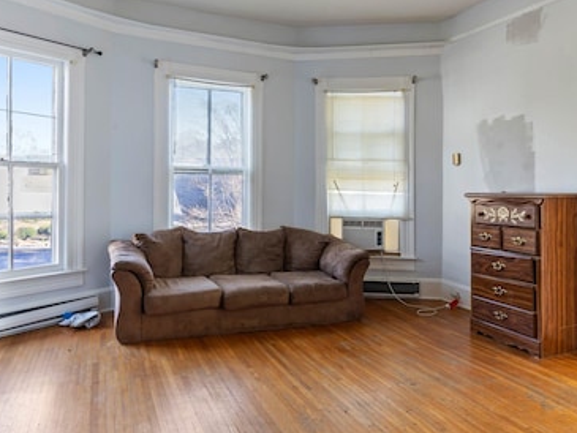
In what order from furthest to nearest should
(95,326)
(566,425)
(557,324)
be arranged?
(95,326) > (557,324) > (566,425)

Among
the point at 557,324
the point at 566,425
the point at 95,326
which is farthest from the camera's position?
the point at 95,326

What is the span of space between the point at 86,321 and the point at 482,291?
3.42 m

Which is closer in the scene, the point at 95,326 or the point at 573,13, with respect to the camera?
the point at 573,13

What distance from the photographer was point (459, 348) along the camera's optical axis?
3.86 m

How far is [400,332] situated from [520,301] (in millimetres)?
1082

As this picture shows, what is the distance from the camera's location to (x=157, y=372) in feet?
11.9

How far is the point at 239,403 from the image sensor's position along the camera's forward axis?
3.05 m

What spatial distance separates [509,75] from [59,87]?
4075mm

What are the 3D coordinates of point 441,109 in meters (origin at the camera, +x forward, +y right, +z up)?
(5.36, 1.69, 1.17)

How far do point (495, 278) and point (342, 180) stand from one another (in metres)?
2.24

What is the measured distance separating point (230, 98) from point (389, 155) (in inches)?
73.6

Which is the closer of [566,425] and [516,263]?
[566,425]

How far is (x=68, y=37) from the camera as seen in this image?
479 cm

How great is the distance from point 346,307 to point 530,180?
2.01 metres

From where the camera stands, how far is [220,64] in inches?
218

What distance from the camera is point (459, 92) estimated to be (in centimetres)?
507

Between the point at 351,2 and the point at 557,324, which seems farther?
the point at 351,2

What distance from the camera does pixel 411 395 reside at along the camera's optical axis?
3.04 metres

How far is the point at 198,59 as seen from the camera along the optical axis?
544cm

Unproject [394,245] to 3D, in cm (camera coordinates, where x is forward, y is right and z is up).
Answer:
(558, 119, -32)

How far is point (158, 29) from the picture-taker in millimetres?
5220

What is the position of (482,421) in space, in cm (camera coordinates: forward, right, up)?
(266, 105, -109)
